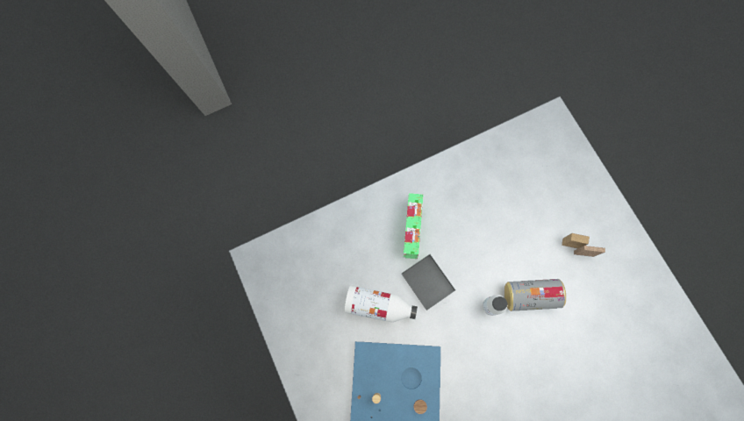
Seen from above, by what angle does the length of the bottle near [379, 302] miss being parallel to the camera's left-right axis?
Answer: 11°
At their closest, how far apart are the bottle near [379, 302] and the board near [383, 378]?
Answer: 1.9 inches
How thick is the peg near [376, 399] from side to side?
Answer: 0.7 inches
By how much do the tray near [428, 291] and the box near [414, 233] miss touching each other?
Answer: 0.3 inches
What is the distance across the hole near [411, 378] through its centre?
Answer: 1.8 inches
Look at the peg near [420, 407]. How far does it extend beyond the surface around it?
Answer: 0.4 inches
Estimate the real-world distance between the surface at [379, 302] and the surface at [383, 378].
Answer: 6.8 inches
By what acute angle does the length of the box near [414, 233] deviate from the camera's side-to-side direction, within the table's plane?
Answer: 84°
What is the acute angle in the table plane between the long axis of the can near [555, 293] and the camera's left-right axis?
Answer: 3°
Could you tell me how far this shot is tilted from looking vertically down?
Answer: 14°
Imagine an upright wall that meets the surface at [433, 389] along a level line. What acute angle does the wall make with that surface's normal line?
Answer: 0°
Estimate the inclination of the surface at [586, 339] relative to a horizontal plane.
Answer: 0°
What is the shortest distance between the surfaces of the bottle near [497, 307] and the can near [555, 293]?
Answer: 0.4 inches
